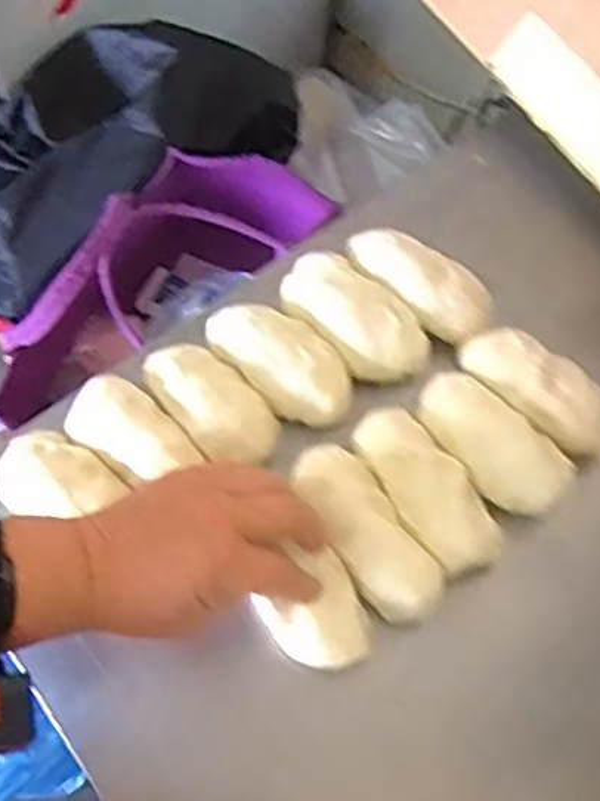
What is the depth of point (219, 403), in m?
0.507
